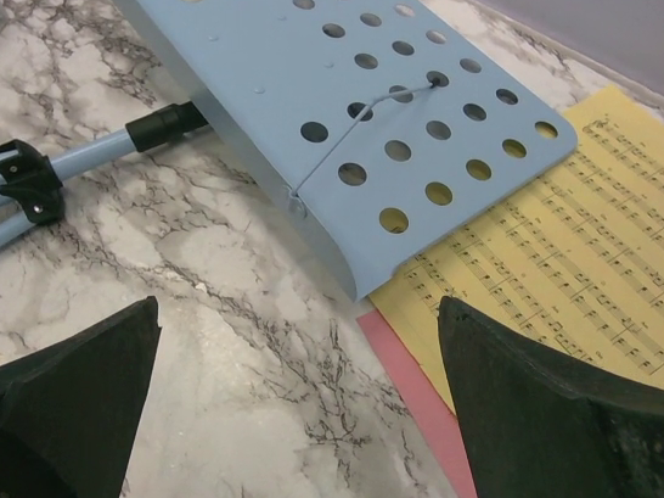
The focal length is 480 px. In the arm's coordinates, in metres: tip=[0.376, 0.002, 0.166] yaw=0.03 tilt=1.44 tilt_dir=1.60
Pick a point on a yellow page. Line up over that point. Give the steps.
Yellow page: pixel (583, 262)
Where the gripper would land: (308, 424)
Error right in the picture ~ 0.190 m
Error up in the picture ~ 0.104 m
Picture right, in the arm's axes = (cos(yaw), sin(yaw)) = (cos(0.03), sin(0.03)) = (1.000, 0.030)
Picture up, in the arm's axes = (-sin(yaw), cos(yaw)) = (-0.030, 1.000)
Move = error right * picture right + error up * picture up = 0.190 * (1.000, 0.030) + 0.104 * (-0.030, 1.000) = (0.187, 0.110) m
New position = tip + move = (0.376, 0.002) + (0.187, 0.110) = (0.563, 0.112) m
Distance to move = sqrt(0.187**2 + 0.110**2) = 0.217 m
Lined up to begin with (within 0.02 m)? 0.217 >= 0.02, so no
